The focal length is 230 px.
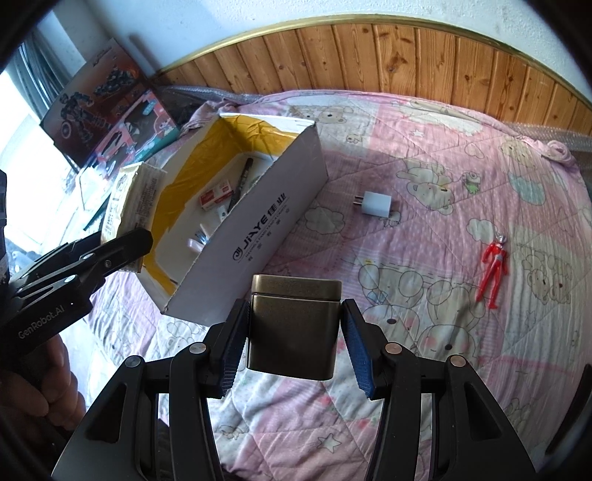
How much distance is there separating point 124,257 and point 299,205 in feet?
0.849

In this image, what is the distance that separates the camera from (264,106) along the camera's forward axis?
567 mm

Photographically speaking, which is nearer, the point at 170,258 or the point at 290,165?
the point at 290,165

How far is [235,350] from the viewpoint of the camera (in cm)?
8.7

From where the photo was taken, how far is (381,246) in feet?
0.980

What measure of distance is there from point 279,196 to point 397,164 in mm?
228

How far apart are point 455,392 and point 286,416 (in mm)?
253

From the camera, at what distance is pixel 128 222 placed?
4.73 inches

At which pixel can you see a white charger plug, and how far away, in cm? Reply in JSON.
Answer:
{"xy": [376, 205], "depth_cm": 31.2}

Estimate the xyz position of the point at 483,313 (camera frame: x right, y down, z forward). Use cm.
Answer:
(25.2, 9.0, 21.3)

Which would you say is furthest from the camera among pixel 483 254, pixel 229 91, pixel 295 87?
pixel 229 91

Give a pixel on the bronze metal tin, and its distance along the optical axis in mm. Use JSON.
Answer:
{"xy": [293, 329], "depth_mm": 107}

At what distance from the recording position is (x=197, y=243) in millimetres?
362

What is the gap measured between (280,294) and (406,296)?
21.5 centimetres

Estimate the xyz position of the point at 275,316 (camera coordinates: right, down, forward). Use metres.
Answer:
(-0.008, 0.035, 0.109)

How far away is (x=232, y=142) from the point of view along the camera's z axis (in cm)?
43.5

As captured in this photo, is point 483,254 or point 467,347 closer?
point 467,347

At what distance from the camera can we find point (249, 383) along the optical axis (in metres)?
0.260

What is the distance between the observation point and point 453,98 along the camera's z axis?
1.152 feet
